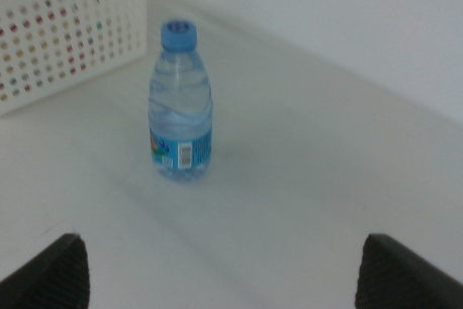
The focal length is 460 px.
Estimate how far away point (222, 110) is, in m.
0.59
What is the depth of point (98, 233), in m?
0.44
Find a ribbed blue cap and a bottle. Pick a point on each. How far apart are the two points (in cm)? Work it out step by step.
Ribbed blue cap: pixel (178, 30), depth: about 39.2 cm
Bottle: pixel (180, 104), depth: about 42.2 cm
Difference in the image plane: about 6.1 cm
Depth difference = 42.2 - 39.2 = 3.0 cm
Distance = sqrt(difference in the image plane^2 + depth difference^2) = sqrt(6.1^2 + 3.0^2) = 6.8 cm
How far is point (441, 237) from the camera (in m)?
0.44
